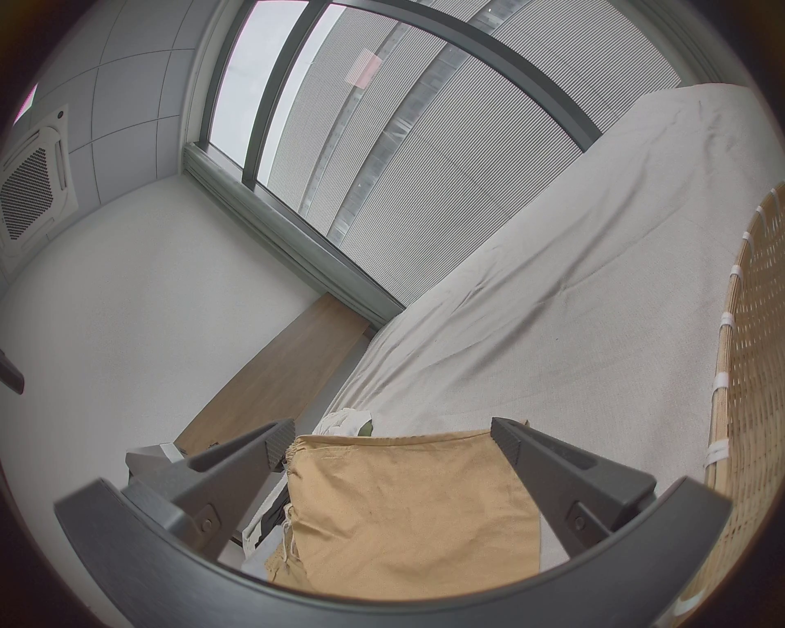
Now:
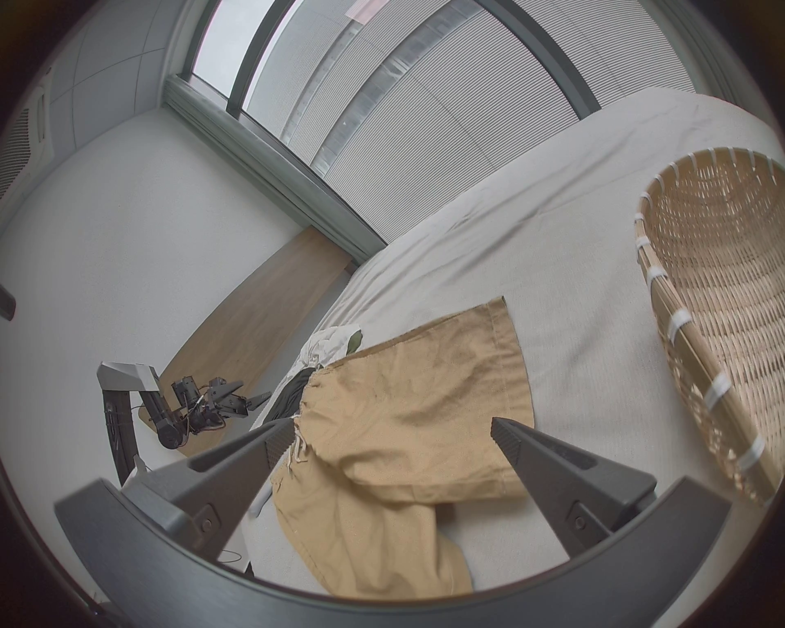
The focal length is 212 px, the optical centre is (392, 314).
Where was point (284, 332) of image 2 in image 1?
[300, 404]
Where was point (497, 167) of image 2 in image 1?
[508, 217]
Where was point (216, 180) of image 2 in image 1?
[236, 249]
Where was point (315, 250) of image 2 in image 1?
[333, 317]
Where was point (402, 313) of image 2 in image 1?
[412, 411]
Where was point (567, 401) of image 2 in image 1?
hidden
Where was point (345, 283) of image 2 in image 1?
[362, 351]
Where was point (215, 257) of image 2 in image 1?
[234, 326]
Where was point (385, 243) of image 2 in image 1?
[403, 307]
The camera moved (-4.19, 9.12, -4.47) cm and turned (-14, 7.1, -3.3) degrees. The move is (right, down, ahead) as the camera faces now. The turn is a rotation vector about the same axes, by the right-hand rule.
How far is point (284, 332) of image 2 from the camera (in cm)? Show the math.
In image 1: (300, 404)
Lens distortion: too large to triangulate
Depth by eye ≈ 105.0 cm
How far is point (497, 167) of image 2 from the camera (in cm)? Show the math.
In image 1: (508, 217)
Lens distortion: too large to triangulate
Depth by eye ≈ 84.6 cm
